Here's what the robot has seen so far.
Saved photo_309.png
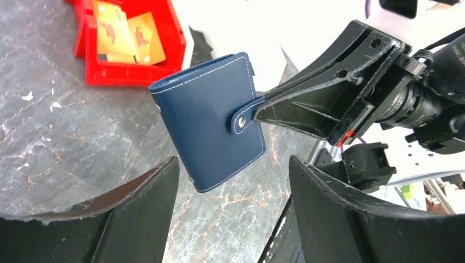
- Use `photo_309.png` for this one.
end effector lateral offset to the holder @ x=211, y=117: Left 17 mm.
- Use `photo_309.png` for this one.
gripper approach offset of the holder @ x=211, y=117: 44 mm.
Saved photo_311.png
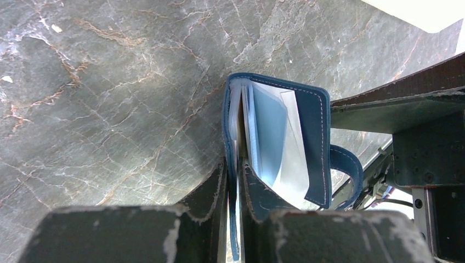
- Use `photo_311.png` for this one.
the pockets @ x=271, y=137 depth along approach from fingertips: 13 mm.
